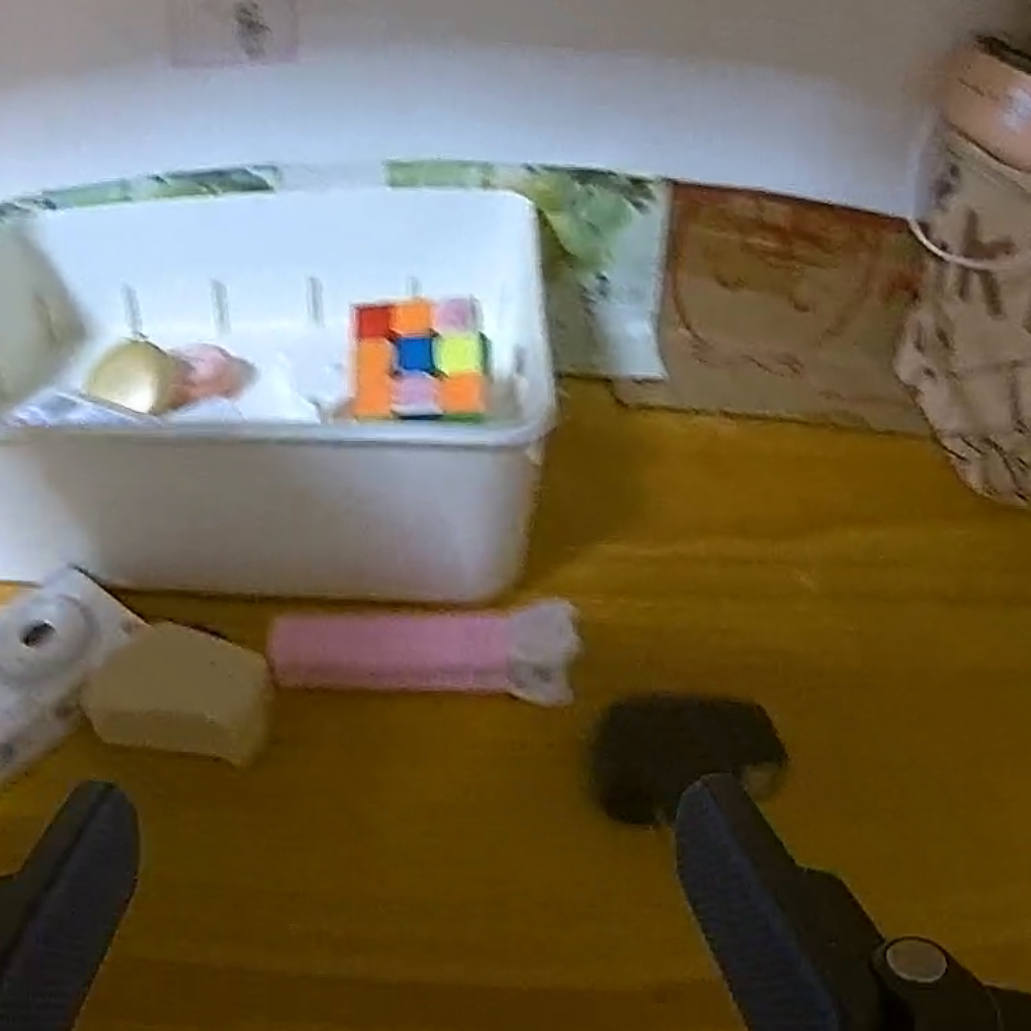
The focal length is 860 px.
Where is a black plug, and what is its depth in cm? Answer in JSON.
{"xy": [683, 741], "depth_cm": 24.6}
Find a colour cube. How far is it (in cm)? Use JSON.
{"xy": [420, 357], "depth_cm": 35.0}
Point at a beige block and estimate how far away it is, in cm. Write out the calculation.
Location: (178, 693)
Edge pixels: (167, 754), (189, 627)
Size in the image = sqrt((189 - 167)^2 + (754 - 627)^2) = 129 px
Physical size ≈ 4.4 cm
Distance from the camera = focal length * physical size / size in the image = 860 * 4.4 / 129 = 29.3 cm
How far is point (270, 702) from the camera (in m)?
0.279
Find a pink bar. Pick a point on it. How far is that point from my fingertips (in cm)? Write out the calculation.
Where the fingertips would meet: pixel (417, 794), depth ≈ 12.9 cm
Pink bar: pixel (420, 651), depth ≈ 28.2 cm
Forward = object depth - fingertip depth = 28.2 - 12.9 = 15.3 cm
Right of the fingertips ≈ 0.2 cm
Down from the fingertips ≈ -0.6 cm
Distance = sqrt(forward^2 + right^2 + down^2) = sqrt(15.3^2 + 0.2^2 + (-0.6)^2) = 15.3 cm
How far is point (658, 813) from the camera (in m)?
0.246
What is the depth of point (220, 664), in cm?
27.7
